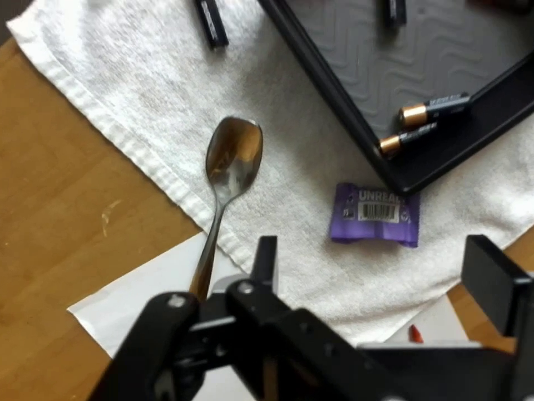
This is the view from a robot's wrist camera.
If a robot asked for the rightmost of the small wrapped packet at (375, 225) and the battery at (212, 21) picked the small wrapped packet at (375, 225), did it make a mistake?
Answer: no
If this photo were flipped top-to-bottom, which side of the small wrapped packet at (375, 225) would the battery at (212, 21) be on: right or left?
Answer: left
